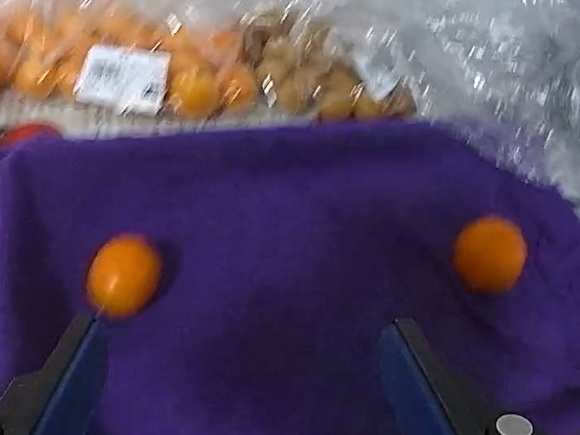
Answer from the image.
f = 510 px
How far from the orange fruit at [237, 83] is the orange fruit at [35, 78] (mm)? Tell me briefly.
About 138 millimetres, straight-line.
